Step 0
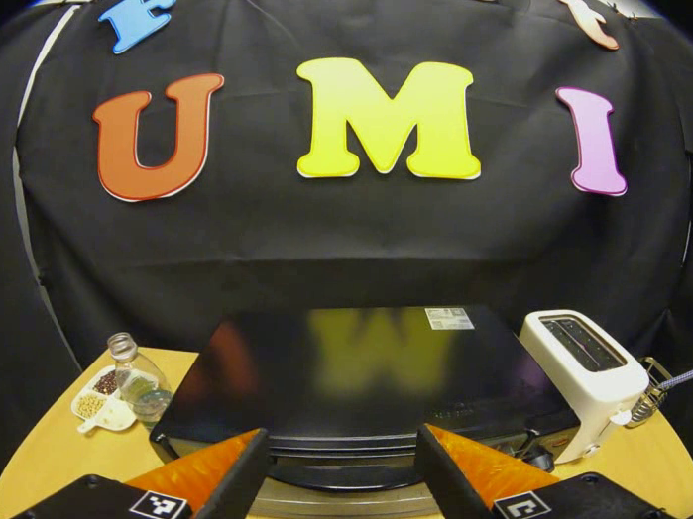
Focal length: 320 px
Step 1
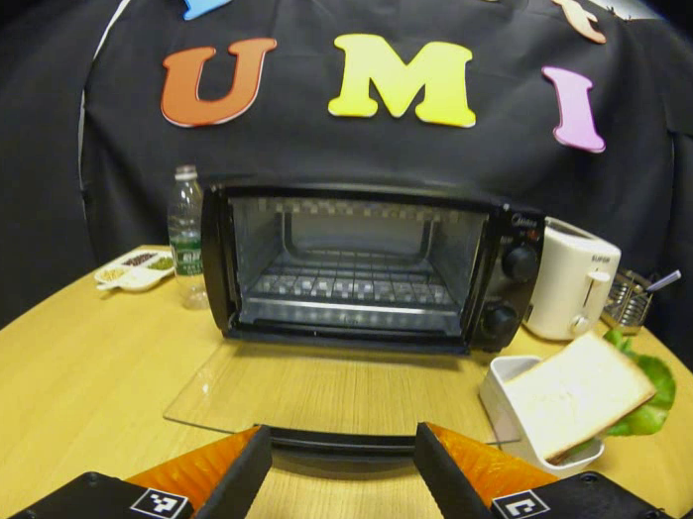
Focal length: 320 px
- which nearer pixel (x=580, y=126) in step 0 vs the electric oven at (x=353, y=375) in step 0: The electric oven at (x=353, y=375) in step 0.
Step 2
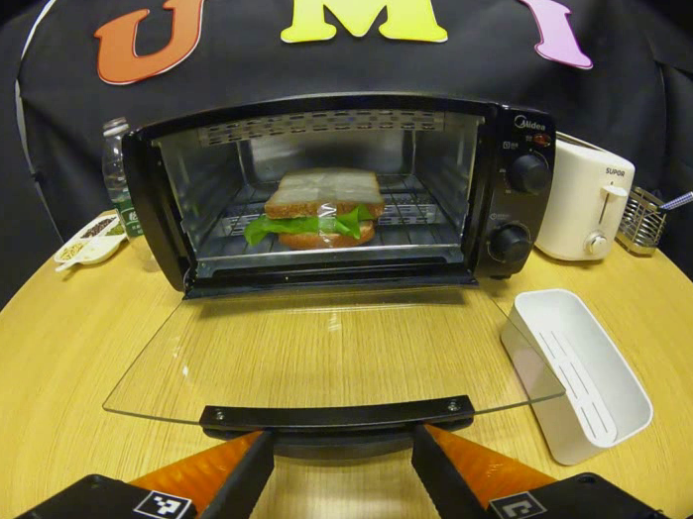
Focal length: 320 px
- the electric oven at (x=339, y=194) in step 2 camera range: 10.6 inches.
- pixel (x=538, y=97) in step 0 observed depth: 18.9 inches.
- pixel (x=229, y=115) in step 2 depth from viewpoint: 7.4 inches.
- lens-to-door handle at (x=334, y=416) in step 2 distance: 5.3 inches.
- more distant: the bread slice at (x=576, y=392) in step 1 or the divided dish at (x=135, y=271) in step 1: The divided dish.
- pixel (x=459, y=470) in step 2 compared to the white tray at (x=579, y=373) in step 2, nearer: Pixel (x=459, y=470) in step 2.
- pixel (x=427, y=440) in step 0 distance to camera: 4.4 inches.
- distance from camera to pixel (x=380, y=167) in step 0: 20.9 inches.
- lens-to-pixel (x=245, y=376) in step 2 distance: 8.3 inches.
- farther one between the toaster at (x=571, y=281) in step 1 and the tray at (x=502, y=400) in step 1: The toaster.
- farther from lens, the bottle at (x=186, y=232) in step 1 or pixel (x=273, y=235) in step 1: Pixel (x=273, y=235) in step 1.
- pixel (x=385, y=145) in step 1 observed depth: 25.7 inches.
